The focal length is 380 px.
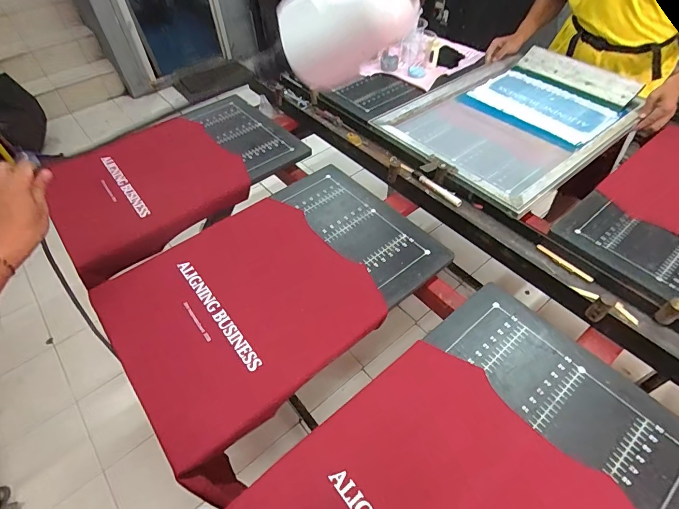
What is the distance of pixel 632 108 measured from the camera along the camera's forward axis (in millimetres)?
1112

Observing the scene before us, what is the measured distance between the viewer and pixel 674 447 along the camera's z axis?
534mm

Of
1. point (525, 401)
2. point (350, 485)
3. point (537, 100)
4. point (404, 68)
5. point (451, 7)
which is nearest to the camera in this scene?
point (350, 485)

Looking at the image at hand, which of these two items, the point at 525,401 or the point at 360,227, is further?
the point at 360,227

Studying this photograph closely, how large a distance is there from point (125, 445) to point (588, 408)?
146.8 cm

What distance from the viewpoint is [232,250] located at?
0.789m

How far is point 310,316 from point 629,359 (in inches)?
21.58

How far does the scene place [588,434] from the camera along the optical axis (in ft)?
1.796

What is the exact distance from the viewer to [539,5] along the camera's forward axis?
52.37 inches

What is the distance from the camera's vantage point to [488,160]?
3.220 ft

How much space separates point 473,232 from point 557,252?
165 millimetres

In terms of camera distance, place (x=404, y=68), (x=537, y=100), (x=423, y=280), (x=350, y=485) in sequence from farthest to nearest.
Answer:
(x=404, y=68), (x=537, y=100), (x=423, y=280), (x=350, y=485)

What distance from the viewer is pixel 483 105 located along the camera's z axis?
1169mm

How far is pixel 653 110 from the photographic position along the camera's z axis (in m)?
1.048

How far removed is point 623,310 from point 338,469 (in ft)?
1.824

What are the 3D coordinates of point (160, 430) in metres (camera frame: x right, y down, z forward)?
(-0.259, 0.254, 0.551)

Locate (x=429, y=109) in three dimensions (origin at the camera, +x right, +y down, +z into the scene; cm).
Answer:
(26.6, -42.7, 112.0)

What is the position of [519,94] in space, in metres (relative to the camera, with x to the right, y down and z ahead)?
(0.567, -0.503, 1.199)

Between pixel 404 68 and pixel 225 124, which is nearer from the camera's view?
pixel 225 124

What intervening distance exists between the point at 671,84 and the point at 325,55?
1.305m

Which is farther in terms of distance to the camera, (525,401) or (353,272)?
(353,272)

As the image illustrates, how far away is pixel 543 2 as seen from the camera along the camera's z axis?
1334 millimetres

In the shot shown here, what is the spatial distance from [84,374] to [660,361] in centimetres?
196.3
